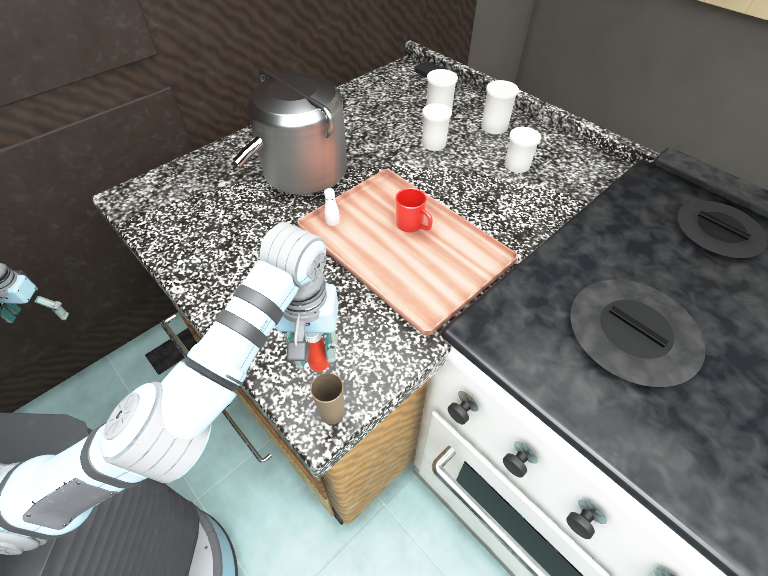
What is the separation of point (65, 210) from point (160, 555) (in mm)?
1087

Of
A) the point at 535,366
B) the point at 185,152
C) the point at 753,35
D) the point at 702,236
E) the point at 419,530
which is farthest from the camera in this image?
the point at 753,35

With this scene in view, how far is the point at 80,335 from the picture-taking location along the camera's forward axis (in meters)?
1.766

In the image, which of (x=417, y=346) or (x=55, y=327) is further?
(x=55, y=327)

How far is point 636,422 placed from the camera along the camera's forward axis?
81.0 cm

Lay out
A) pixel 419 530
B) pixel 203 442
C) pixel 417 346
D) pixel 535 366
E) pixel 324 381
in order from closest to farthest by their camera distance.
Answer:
pixel 203 442 < pixel 324 381 < pixel 535 366 < pixel 417 346 < pixel 419 530

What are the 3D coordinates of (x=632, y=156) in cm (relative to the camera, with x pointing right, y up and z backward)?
(72.5, 38.3, -131.3)

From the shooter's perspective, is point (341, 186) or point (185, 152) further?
point (185, 152)

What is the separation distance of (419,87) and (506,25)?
1451mm

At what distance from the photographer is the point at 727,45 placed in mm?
2142

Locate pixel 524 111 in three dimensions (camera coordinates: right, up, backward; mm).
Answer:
(467, 587, -1496)

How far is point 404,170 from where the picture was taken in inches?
51.46

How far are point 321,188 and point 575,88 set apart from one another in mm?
2296

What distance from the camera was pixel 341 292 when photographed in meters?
1.029

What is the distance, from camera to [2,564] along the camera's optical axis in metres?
0.705

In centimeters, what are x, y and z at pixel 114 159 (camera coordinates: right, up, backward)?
(-88.0, 42.0, -147.0)

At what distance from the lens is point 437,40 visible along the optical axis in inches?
87.30

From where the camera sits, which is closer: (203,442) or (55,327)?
(203,442)

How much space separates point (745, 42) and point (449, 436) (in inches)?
92.15

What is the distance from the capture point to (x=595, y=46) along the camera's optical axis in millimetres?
2577

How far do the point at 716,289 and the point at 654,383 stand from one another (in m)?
0.328

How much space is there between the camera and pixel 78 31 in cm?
121.2

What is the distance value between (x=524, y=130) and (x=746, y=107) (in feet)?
5.729
